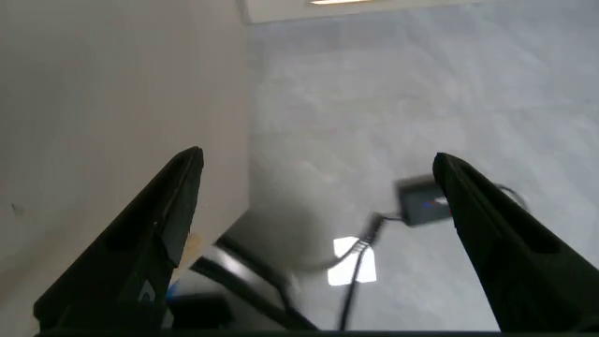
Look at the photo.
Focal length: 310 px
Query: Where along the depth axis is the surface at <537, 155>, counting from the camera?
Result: 30.3 inches.
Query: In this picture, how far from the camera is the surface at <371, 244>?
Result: 30.6 inches.
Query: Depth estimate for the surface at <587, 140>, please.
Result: 30.2 inches.
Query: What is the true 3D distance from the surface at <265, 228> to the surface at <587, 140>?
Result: 33.6 inches.
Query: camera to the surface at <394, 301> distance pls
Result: 31.0 inches.
